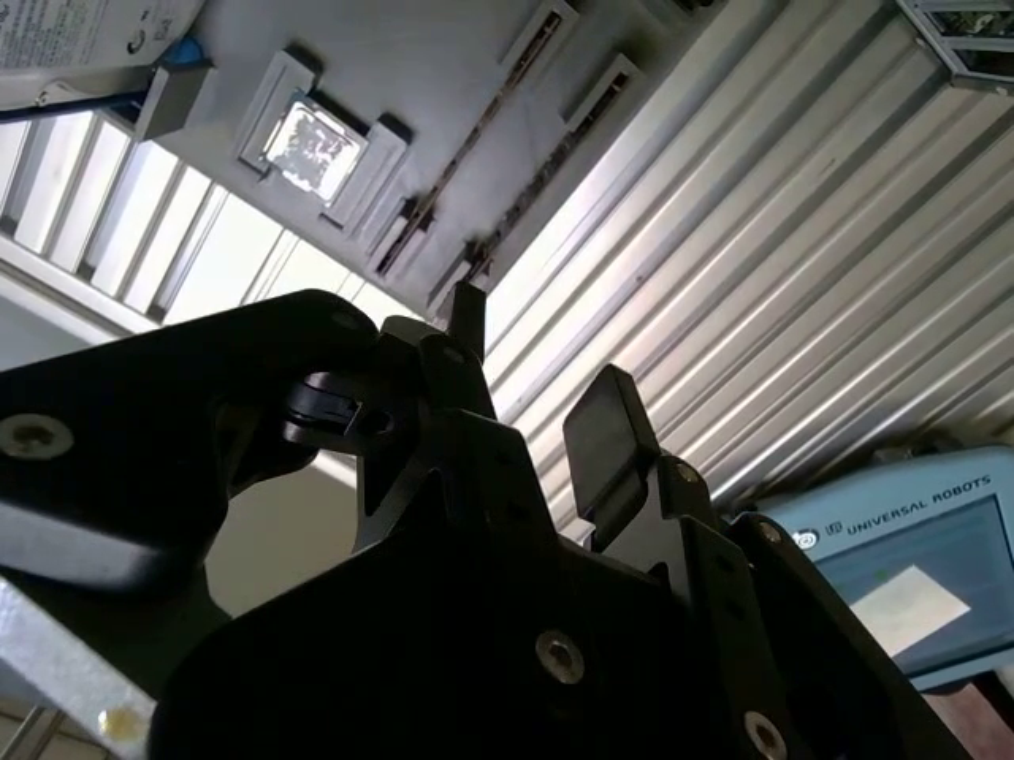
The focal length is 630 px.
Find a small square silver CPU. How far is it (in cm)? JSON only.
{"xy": [314, 149], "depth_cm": 28.0}
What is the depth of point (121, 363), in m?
0.080
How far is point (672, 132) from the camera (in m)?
0.290
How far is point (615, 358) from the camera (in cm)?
35.3
